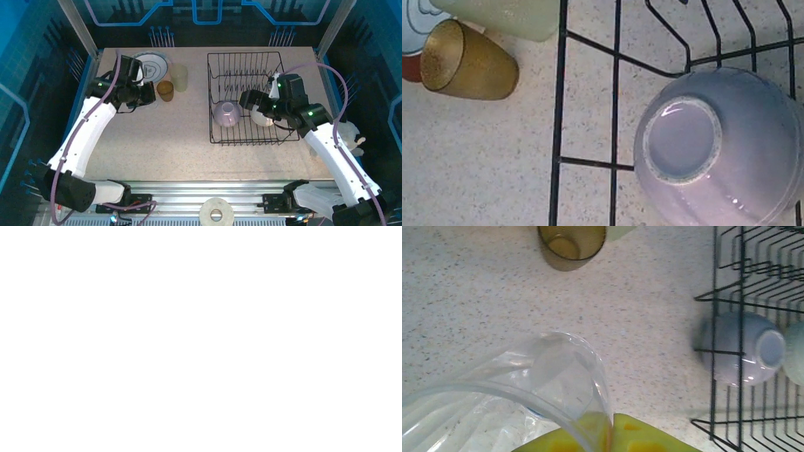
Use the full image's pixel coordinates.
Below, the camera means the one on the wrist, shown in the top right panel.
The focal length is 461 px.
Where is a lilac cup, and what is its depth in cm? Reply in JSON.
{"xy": [722, 149], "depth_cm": 24.7}
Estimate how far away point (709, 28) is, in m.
0.366
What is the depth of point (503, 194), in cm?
47.6
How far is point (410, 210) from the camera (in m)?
0.571
